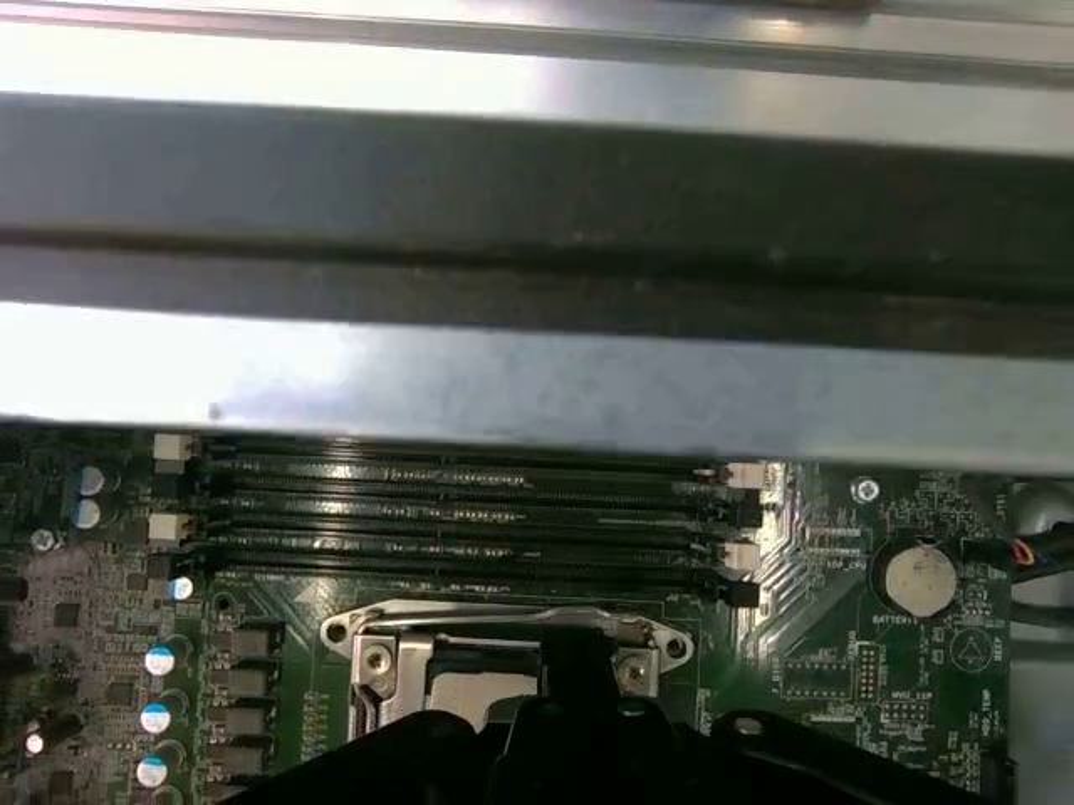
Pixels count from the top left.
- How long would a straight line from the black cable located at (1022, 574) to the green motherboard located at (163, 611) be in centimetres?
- Best guess: 25.0 cm.
